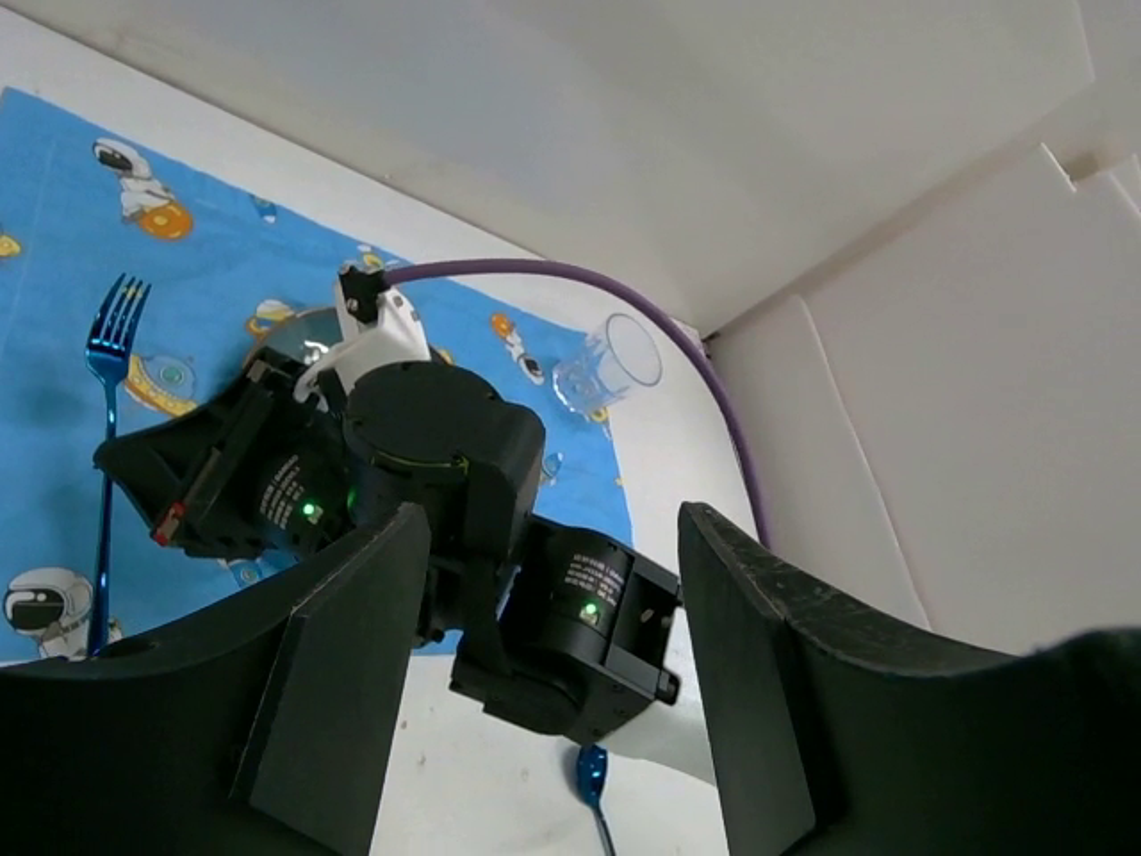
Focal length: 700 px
<question>Length of the straight line joining the spaceship-print placemat at <97, 205> and the cup at <615, 364> in inches?</question>
<answer>17.1 inches</answer>
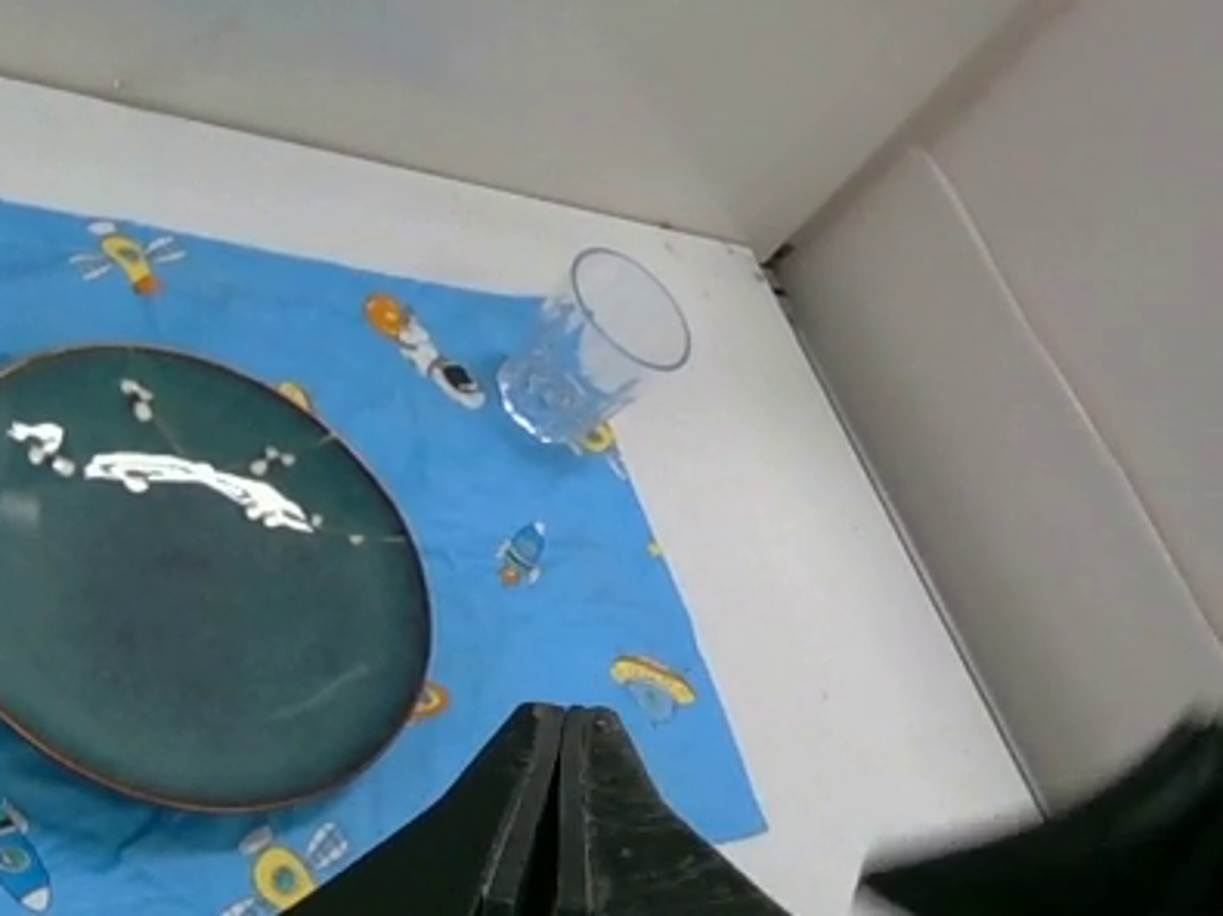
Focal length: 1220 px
<question>Length of the straight line joining the cup at <608, 335> and the plate at <168, 574> in inches?</question>
<answer>10.7 inches</answer>
